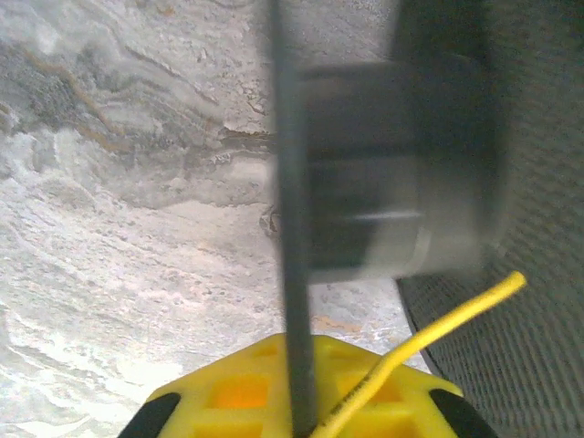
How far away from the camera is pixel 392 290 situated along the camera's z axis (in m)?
0.274

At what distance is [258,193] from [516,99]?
16.0cm

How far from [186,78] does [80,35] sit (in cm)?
6.0

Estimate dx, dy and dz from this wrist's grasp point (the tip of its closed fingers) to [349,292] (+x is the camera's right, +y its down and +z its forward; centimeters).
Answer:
(3.7, 1.9, 17.1)

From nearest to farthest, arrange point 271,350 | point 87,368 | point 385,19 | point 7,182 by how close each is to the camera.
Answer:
point 271,350 < point 7,182 < point 87,368 < point 385,19

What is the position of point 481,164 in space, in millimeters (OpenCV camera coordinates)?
(60, -18, 116)

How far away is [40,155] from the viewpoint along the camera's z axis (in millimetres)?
200

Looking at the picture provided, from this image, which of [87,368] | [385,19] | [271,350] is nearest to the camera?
[271,350]

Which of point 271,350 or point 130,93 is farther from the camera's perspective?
point 130,93

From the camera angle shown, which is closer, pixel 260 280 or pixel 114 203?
pixel 114 203

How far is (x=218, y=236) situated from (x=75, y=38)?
0.139 m

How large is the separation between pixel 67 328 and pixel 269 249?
0.132m

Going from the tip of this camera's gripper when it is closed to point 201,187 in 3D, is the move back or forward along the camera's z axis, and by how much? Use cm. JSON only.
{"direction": "forward", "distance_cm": 13.4}

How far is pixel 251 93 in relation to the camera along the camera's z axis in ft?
0.749

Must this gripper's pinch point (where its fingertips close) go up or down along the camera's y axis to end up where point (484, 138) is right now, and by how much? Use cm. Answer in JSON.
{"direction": "up", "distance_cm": 6.1}

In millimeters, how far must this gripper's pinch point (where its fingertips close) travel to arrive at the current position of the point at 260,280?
153

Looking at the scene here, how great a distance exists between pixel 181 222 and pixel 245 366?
16.7 cm

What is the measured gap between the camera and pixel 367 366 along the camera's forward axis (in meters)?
0.073

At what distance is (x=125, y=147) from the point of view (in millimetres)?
212

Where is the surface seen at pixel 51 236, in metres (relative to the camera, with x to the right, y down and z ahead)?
(-0.143, 0.010, 0.206)

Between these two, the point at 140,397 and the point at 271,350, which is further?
the point at 140,397

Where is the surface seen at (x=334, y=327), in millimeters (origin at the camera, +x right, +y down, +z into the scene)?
(28, 79, 264)

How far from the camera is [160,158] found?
0.218m

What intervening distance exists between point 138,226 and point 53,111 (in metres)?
0.079

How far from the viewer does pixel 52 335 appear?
0.697 ft

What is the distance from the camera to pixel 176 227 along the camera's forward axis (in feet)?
0.738

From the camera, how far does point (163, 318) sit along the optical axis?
0.229 meters
